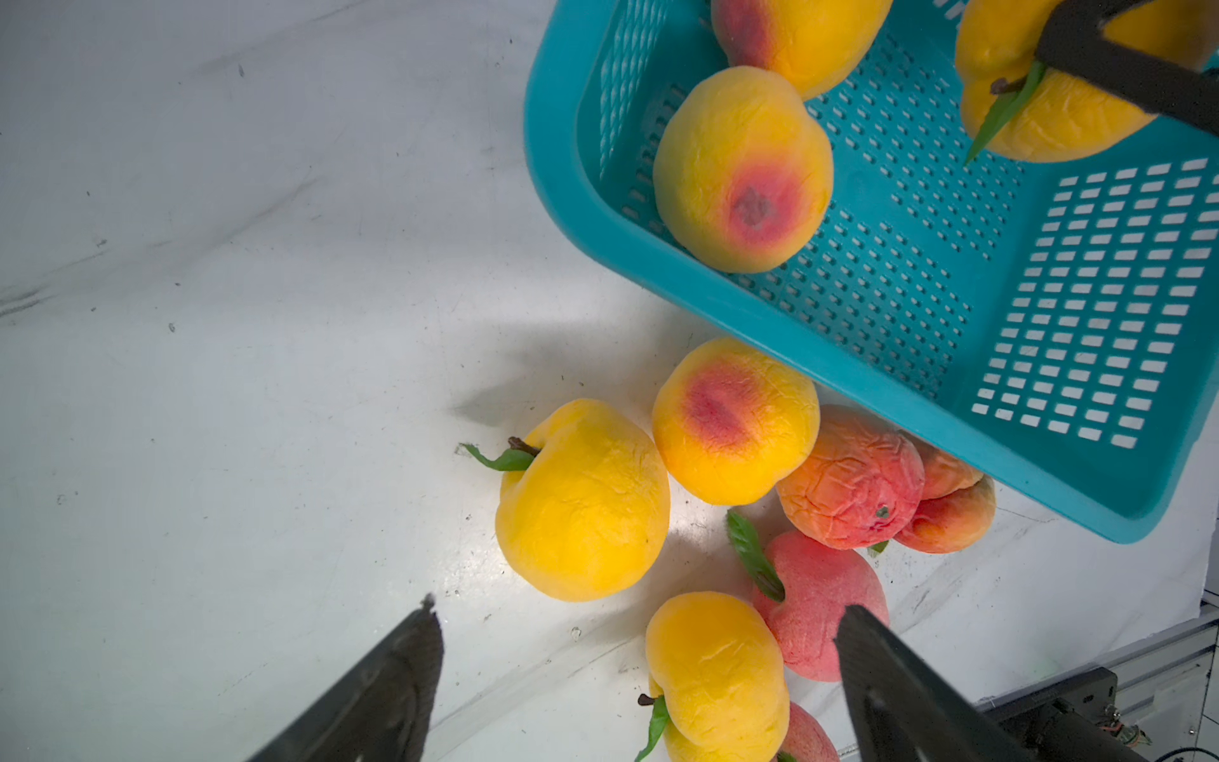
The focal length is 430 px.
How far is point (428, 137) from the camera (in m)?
0.191
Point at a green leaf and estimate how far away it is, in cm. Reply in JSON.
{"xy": [743, 535], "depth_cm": 25.7}
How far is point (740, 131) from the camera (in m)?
0.158
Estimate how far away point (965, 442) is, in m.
0.168
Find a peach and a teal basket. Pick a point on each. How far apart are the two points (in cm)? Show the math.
Peach: pixel (743, 173), depth ≈ 16.1 cm
Teal basket: pixel (997, 297), depth ≈ 29.7 cm
Offset in the image plane ≈ 21.5 cm
Depth offset = 29.7 − 16.1 = 13.6 cm
Distance = √(offset in the image plane² + depth offset²) = √(21.5² + 13.6²) = 25.4 cm
